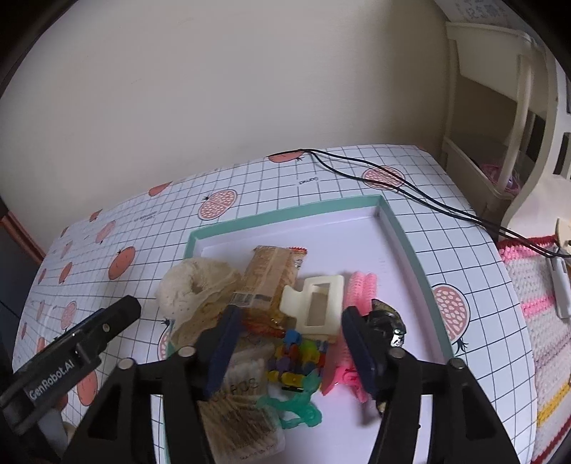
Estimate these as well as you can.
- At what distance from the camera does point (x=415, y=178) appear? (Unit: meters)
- ~0.281 m.
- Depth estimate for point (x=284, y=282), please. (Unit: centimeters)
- ~18.0 cm.
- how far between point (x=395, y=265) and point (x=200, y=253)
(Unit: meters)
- ~0.223 m.
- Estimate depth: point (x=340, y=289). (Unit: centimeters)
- ~16.7 cm.
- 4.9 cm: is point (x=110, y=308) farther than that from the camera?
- Yep.
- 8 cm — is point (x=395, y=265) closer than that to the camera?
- Nope.
